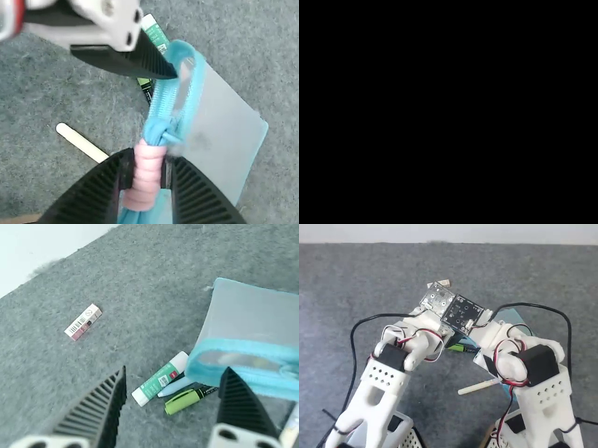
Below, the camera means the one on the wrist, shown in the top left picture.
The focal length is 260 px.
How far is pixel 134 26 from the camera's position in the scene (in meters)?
0.11

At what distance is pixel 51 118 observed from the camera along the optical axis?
276mm

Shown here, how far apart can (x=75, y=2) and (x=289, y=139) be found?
347 millimetres

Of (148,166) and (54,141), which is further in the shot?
(54,141)

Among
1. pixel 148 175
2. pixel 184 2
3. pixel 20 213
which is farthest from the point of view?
pixel 184 2

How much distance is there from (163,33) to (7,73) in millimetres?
167

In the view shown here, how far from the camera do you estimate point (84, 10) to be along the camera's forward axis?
82 mm

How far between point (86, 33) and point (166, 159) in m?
0.07

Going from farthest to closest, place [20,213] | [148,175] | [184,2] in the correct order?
[184,2] > [20,213] > [148,175]

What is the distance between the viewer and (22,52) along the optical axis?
0.27 meters

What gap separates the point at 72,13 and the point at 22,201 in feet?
0.80

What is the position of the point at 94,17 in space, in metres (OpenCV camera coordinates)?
(-0.018, -0.031, 0.085)

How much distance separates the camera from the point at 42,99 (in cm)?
27.4

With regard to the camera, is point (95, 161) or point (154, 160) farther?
point (95, 161)

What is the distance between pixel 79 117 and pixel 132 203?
0.17 metres

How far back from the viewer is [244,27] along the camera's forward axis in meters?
0.33

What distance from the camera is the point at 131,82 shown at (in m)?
0.29

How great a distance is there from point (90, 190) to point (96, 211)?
0.40 inches

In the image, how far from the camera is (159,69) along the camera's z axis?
144 mm

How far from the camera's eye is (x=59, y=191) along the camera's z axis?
0.28 m

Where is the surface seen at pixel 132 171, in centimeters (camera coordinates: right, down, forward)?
(-0.8, 2.9, 12.8)

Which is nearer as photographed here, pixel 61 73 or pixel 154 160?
pixel 154 160

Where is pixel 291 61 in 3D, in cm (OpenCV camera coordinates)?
(19.5, -6.9, 34.7)
